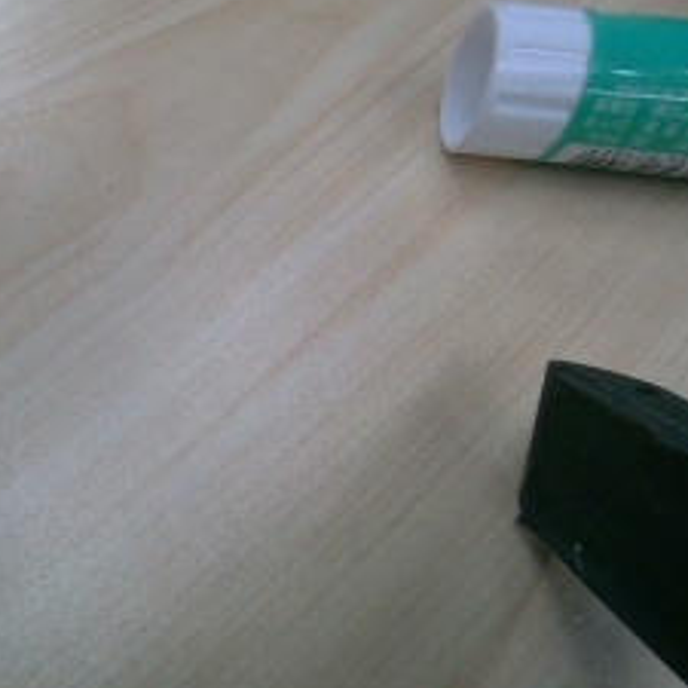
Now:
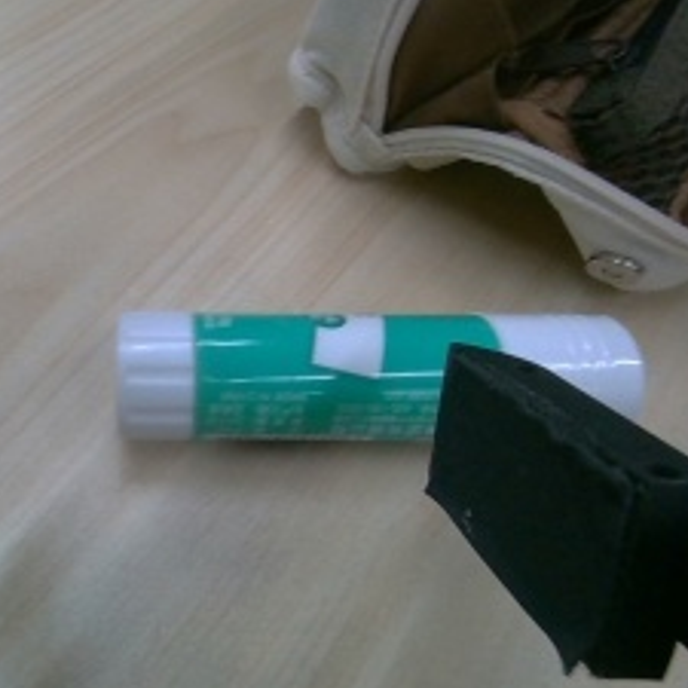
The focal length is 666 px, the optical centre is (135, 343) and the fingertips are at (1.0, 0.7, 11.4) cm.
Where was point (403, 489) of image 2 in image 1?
out of view
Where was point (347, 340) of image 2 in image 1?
out of view
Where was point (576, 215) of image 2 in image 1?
out of view
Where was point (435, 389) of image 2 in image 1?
out of view
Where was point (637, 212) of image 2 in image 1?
out of view
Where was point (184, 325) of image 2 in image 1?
[577, 17]
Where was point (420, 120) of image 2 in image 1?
out of view
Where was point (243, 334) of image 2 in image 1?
[649, 26]
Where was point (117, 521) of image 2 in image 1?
[447, 234]
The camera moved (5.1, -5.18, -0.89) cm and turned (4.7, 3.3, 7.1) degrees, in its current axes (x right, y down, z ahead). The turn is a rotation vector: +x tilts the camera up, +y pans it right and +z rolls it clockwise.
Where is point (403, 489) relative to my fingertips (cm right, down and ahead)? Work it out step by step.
Match in image 1: out of view, so can't triangulate
Estimated depth ≈ 13.7 cm
Right of the camera = (x − centre x) × depth / focal length = (403 − 135) × 13.7 / 666 = 5.5 cm
Down from the camera = (y − centre y) × depth / focal length = (489 − 343) × 13.7 / 666 = 3.0 cm
From the fingertips = (right, down, depth) − fingertips = (5.5, 3.0, 13.7) − (1.0, 0.7, 11.4) = (4.5, 2.3, 2.3) cm
Would the fingertips close on that exact spot? no
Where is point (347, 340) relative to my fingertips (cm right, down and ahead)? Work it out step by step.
Match in image 1: out of view, so can't triangulate
Estimated depth ≈ 12.6 cm
Right of the camera = (x − centre x) × depth / focal length = (347 − 135) × 12.6 / 666 = 4.0 cm
Down from the camera = (y − centre y) × depth / focal length = (340 − 343) × 12.6 / 666 = -0.1 cm
From the fingertips = (right, down, depth) − fingertips = (4.0, -0.1, 12.6) − (1.0, 0.7, 11.4) = (3.0, -0.8, 1.2) cm
Would the fingertips close on that exact spot? maybe
